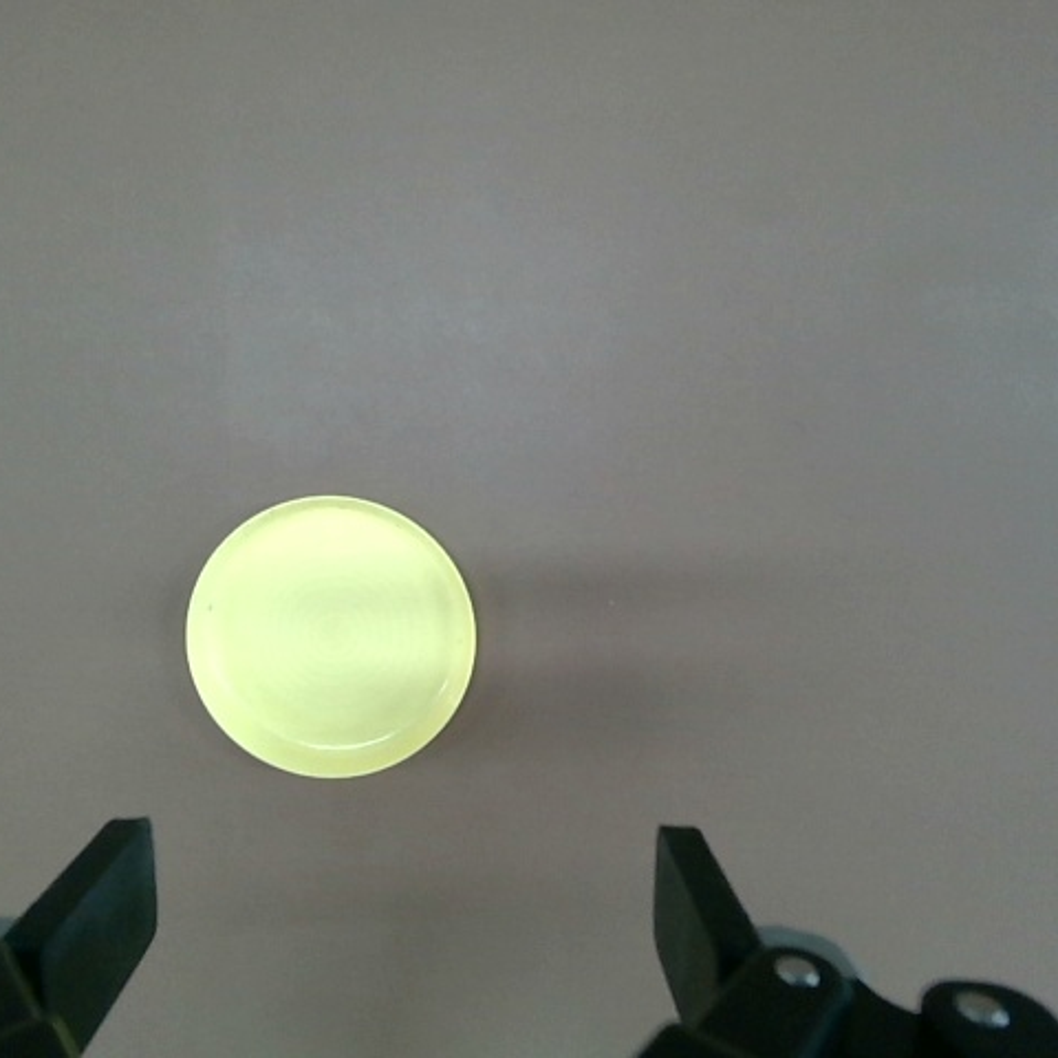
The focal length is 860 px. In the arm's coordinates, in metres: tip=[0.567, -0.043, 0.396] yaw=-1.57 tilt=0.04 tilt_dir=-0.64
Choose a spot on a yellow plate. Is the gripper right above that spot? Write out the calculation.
Yellow plate: pixel (333, 635)
Spot straight below the gripper: (433, 571)
Error right in the picture: about -0.066 m
Error up in the picture: about -0.043 m
Picture right, in the arm's axes = (cos(yaw), sin(yaw)) = (cos(-1.57), sin(-1.57)) = (0.001, -1.000)
Picture up, in the arm's axes = (-sin(yaw), cos(yaw)) = (1.000, 0.001)
Move = error right * picture right + error up * picture up = -0.066 * (0.001, -1.000) + (-0.043) * (1.000, 0.001) = (-0.043, 0.066) m
Target = tip + move = (0.567, -0.043) + (-0.043, 0.066) = (0.524, 0.023) m
Distance to move = sqrt((-0.043)^2 + 0.066^2) = 0.079 m
Lined up (within 0.02 m)? 0.079 >= 0.02, so no
